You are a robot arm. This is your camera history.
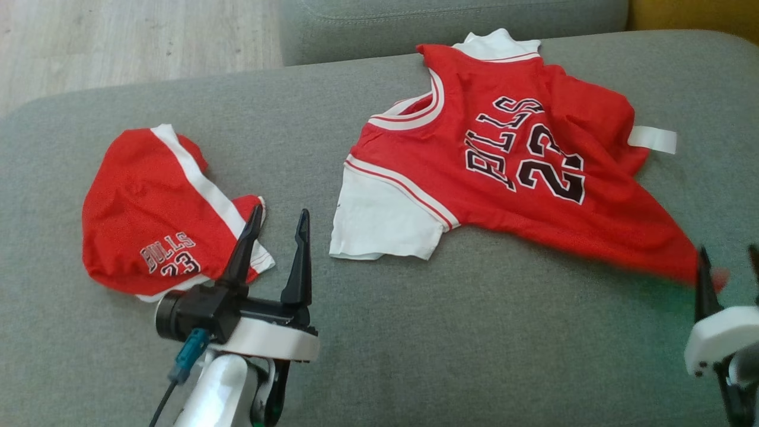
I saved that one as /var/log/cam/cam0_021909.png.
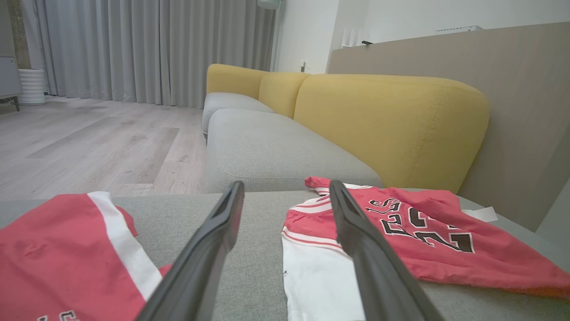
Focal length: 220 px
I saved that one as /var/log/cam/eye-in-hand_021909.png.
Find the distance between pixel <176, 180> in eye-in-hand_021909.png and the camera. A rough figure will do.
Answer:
Maybe 115cm.
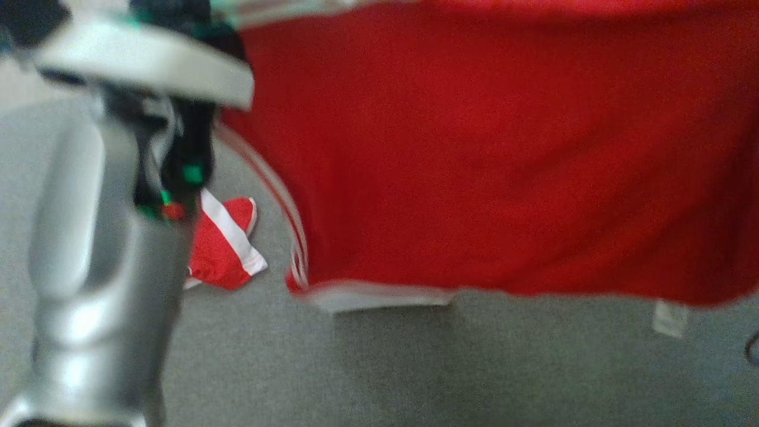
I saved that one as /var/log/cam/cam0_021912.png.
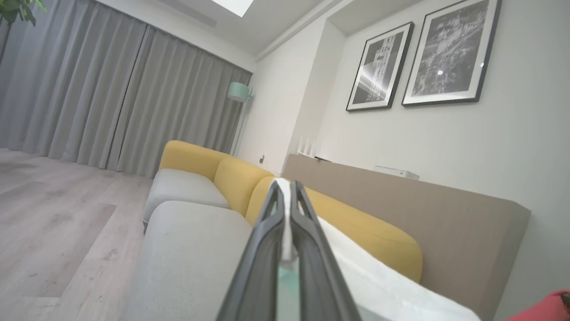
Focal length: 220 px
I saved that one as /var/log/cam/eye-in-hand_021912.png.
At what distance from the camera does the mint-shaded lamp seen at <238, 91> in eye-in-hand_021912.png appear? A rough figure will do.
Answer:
That's 298cm.
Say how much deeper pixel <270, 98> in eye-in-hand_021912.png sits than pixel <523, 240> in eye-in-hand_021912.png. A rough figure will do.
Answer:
By about 185cm.
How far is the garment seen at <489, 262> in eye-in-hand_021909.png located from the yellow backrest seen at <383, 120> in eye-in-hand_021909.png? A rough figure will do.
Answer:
~62cm
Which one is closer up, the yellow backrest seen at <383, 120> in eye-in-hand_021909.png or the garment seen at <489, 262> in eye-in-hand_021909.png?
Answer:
The garment is closer to the camera.
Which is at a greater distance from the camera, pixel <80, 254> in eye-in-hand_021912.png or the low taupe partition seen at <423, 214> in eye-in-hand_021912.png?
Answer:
Pixel <80, 254> in eye-in-hand_021912.png, it's more distant.
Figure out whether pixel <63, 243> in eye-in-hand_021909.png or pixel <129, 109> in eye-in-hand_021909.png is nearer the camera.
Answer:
That would be pixel <63, 243> in eye-in-hand_021909.png.
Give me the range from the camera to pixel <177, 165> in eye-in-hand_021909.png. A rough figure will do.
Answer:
132cm, roughly.
